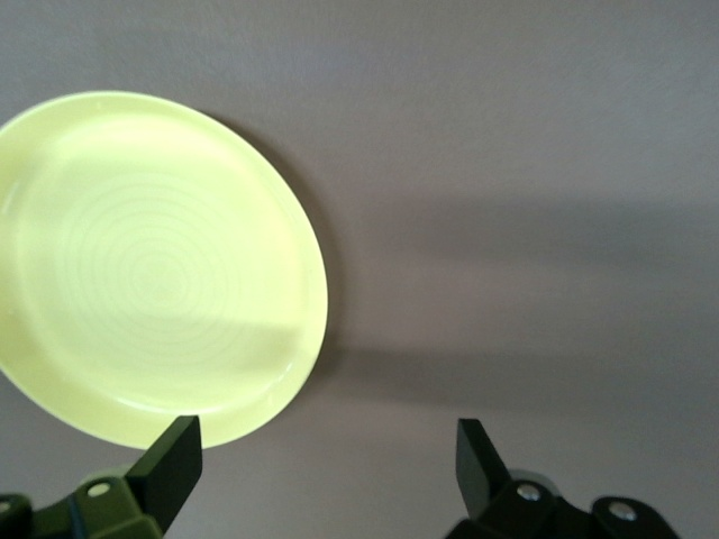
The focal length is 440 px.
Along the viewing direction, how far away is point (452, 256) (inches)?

8.6

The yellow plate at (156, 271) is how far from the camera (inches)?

8.9

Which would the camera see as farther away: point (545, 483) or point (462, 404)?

point (462, 404)

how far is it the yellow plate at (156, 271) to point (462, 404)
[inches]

7.1

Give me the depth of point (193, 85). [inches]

7.9

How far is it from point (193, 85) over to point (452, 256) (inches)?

5.8

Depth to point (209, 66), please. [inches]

7.8

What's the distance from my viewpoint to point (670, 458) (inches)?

9.6

